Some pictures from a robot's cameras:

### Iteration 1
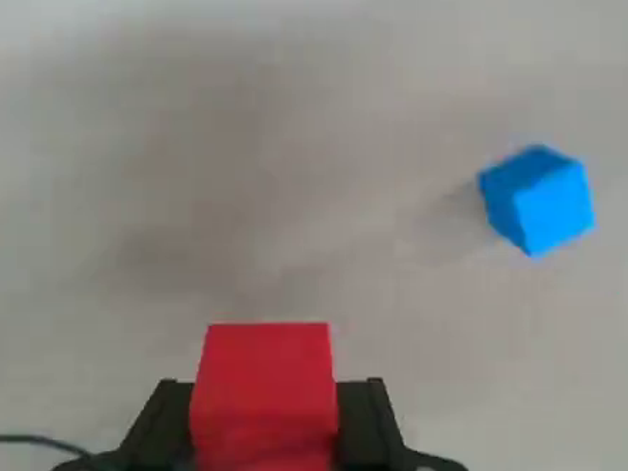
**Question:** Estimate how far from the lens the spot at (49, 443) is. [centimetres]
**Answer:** 28.3 cm, roughly.

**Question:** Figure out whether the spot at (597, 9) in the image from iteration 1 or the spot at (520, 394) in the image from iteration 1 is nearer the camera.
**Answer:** It looks like the spot at (597, 9) in the image from iteration 1 is nearer.


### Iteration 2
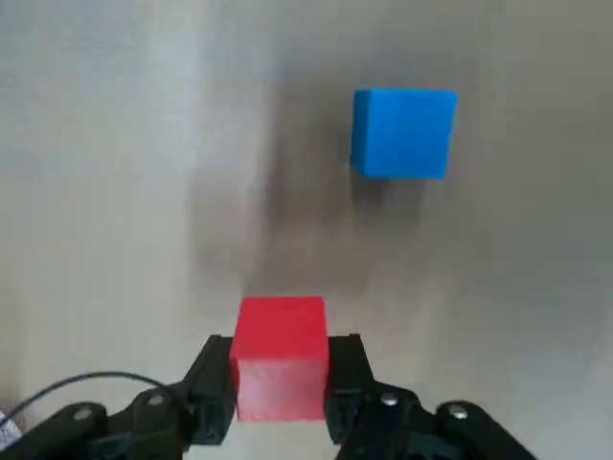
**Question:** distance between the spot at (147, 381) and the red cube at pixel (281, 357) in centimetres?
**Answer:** The distance is about 12.5 cm.


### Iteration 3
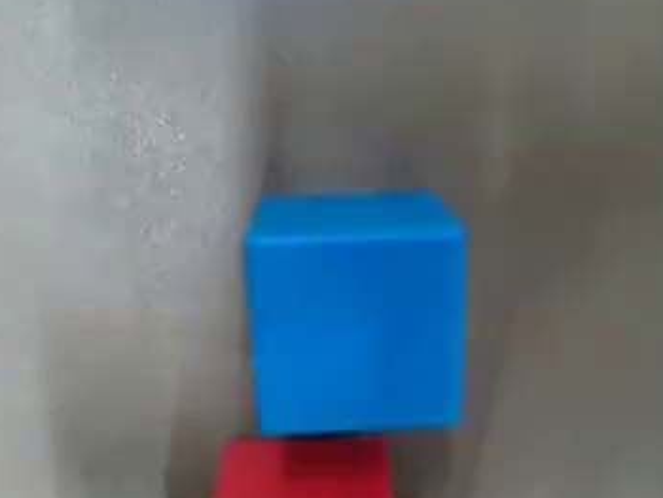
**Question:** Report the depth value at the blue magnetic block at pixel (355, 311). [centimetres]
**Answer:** Estimated at 11.7 cm.

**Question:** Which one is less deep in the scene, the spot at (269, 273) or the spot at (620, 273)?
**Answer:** The spot at (269, 273) is in front.

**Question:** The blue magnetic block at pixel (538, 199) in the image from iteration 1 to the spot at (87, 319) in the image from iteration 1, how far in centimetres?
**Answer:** Around 21.6 cm, point to point.

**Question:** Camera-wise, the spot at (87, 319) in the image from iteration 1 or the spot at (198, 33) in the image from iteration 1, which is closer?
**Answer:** I'd say the spot at (198, 33) in the image from iteration 1.


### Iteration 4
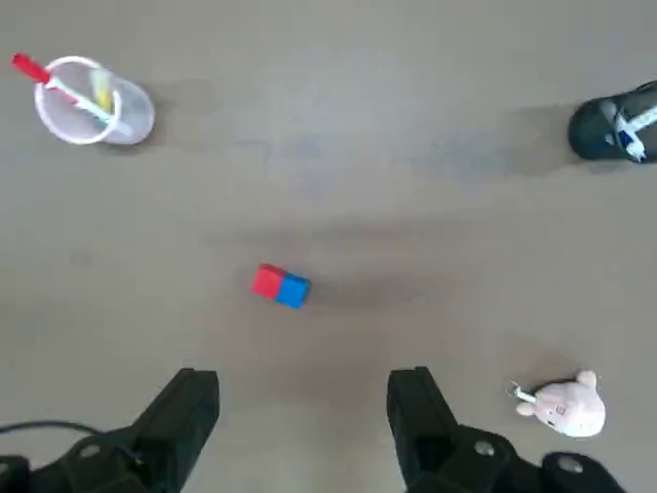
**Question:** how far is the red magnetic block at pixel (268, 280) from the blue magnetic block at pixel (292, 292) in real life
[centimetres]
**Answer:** Somewhere around 3.5 cm.

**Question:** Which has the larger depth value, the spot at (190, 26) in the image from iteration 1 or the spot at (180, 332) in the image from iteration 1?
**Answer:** The spot at (180, 332) in the image from iteration 1.

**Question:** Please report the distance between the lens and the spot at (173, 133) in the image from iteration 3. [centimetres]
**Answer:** The spot at (173, 133) in the image from iteration 3 sits about 14.5 cm away.

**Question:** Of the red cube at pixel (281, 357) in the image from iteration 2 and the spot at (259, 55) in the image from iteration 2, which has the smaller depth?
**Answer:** the red cube at pixel (281, 357) in the image from iteration 2

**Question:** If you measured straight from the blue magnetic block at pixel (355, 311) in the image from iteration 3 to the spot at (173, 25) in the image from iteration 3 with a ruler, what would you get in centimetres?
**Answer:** ~6.5 cm

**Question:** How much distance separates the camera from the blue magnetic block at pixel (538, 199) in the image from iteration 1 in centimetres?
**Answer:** The camera is 24.6 cm from the blue magnetic block at pixel (538, 199) in the image from iteration 1.

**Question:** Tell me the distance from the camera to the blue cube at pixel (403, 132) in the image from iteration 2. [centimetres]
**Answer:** It's about 15.0 cm away.

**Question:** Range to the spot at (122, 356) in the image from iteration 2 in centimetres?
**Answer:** Roughly 22.2 cm from the viewpoint.

